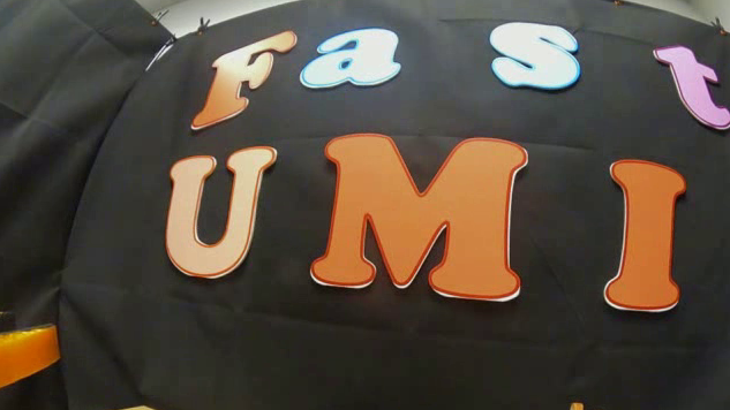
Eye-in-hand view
farther from lens, the spot at pixel x=595, y=221 or the spot at pixel x=287, y=30: spot at pixel x=287, y=30
farther from lens, the spot at pixel x=391, y=226 or the spot at pixel x=407, y=98: spot at pixel x=407, y=98
distance the spot at pixel x=652, y=184 to the spot at pixel x=391, y=226 (inches): 15.8
the spot at pixel x=370, y=362 camera distance (inches): 17.8
